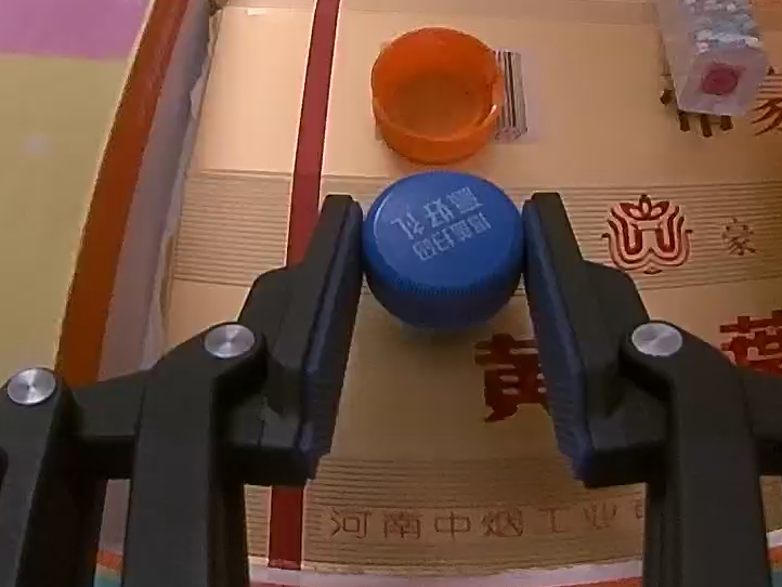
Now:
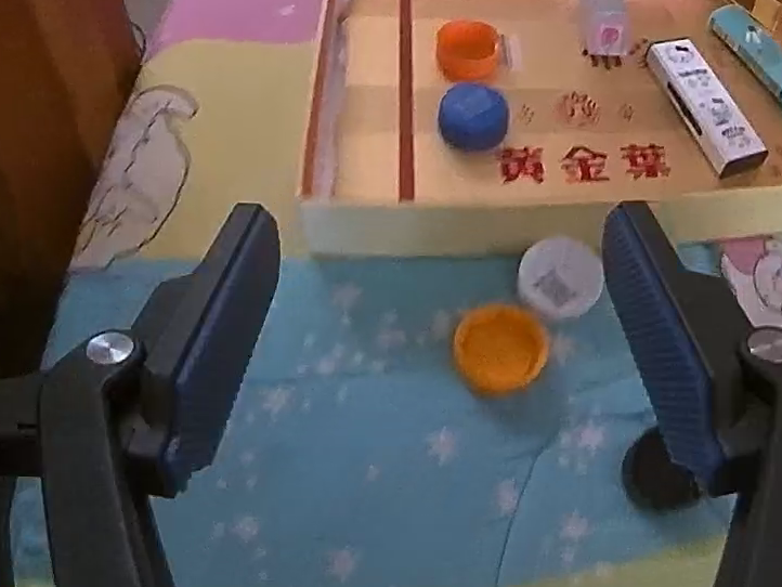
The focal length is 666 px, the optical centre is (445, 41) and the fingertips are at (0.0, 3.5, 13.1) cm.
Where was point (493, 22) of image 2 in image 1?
[491, 33]
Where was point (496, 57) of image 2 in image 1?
[493, 117]
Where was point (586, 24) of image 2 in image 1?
[676, 44]
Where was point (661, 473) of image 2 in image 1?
out of view
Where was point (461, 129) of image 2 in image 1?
[412, 285]
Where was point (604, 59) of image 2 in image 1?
[704, 119]
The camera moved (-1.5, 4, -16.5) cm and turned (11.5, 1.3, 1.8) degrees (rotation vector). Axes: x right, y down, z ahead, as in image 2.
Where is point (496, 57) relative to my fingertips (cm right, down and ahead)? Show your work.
In image 1: (493, 117)
Lens distortion: small
Corrected for the turn = (493, 117) rotated by (-11.5, -1.3, -1.8) degrees = (484, 256)
Shift in y = 256 - 57 = 199 px
Pixels from centre = 256 - 41 = 215 px
Depth = (focal length * move down - pixels from centre * move ahead) / shift = (666 * 4 - 215 * (-16.5)) / 199 = (2664 - (-3547.5)) / 199 = 6211.5 / 199 = 31.2 cm
Right of the camera = (x - centre x) * depth / focal length = (496 - 445) * 31.2 / 666 = 2.4 cm
Down from the camera = (y - centre y) * depth / focal length = (57 - 41) * 31.2 / 666 = 0.7 cm
Offset = (right, down, depth) - fingertips = (2.4, 0.7, 31.2) - (0.0, 3.5, 13.1) = (2.4, -2.8, 18.1) cm
Between the fingers? no
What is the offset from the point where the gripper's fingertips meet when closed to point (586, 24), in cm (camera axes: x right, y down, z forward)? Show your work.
In image 1: (676, 44)
Lens distortion: small
Corrected for the turn = (676, 44) rotated by (-11.5, -1.3, -1.8) degrees = (666, 172)
Shift in y = 172 - 24 = 148 px
Pixels from centre = 172 - 41 = 131 px
Depth = (focal length * move down - pixels from centre * move ahead) / shift = (666 * 4 - 131 * (-16.5)) / 148 = (2664 - (-2161.5)) / 148 = 4825.5 / 148 = 32.6 cm
Right of the camera = (x - centre x) * depth / focal length = (586 - 445) * 32.6 / 666 = 6.9 cm
Down from the camera = (y - centre y) * depth / focal length = (24 - 41) * 32.6 / 666 = -0.8 cm
Offset = (right, down, depth) - fingertips = (6.9, -0.8, 32.6) - (0.0, 3.5, 13.1) = (6.9, -4.3, 19.5) cm
Between the fingers? no
